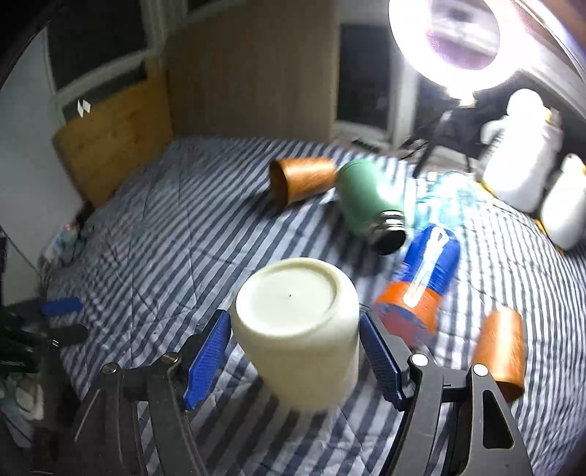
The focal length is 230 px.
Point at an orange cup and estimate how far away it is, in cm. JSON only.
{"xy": [302, 179], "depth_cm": 30.3}
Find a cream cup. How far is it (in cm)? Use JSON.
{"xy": [299, 330], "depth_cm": 10.1}
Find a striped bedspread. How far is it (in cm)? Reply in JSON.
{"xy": [176, 234], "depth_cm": 32.9}
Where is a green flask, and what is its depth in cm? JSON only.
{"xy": [370, 205], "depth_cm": 24.5}
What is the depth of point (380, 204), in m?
0.238
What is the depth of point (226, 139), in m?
0.544
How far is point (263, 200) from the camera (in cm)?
35.8
